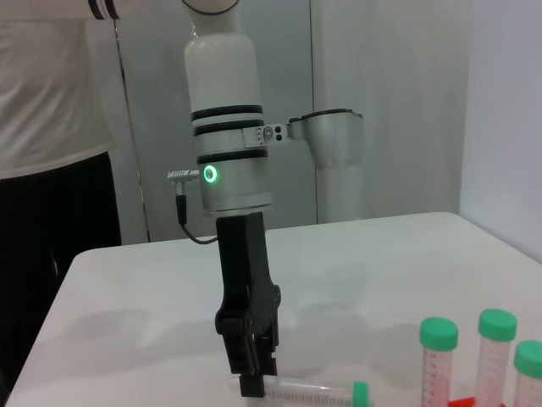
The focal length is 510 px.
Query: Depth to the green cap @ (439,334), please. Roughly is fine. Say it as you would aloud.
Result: thirty-one centimetres
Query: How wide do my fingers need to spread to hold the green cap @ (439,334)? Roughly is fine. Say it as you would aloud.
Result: two centimetres
